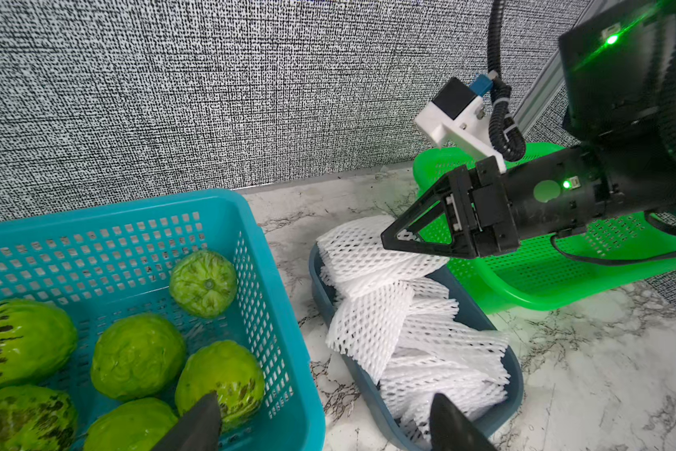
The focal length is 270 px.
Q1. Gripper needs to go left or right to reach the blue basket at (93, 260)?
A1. left

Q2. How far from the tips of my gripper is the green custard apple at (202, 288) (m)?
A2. 0.22 m

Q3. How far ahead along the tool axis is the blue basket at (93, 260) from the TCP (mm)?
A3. 182 mm

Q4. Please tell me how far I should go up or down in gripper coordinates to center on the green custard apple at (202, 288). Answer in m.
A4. down 0.07 m

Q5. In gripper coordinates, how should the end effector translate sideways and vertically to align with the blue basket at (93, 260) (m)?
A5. left 0.23 m and down 0.05 m

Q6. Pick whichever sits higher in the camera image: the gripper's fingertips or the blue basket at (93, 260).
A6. the blue basket at (93, 260)

